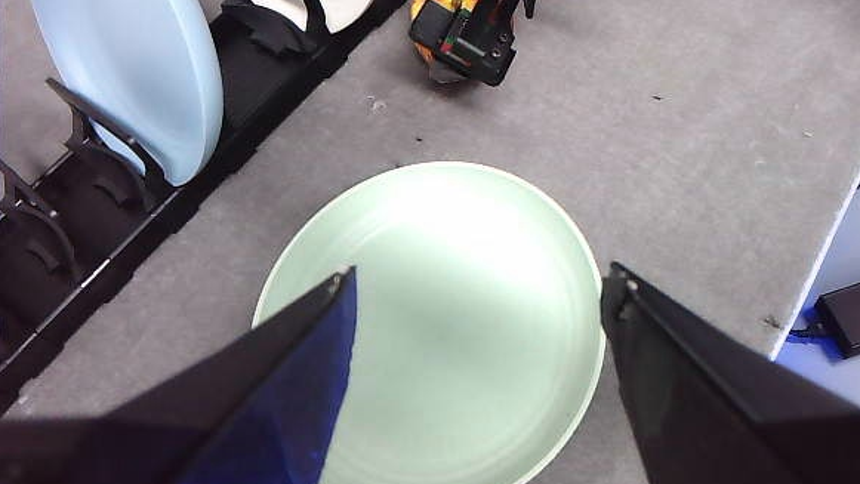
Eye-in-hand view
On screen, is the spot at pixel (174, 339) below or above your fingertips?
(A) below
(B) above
A
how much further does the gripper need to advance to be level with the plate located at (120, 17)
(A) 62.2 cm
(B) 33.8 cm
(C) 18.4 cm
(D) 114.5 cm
B
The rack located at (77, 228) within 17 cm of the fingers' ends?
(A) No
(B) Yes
A
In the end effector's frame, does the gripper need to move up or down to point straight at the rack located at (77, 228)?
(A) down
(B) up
A
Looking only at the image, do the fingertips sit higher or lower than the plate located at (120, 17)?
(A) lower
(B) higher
A
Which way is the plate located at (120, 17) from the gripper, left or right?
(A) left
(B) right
A
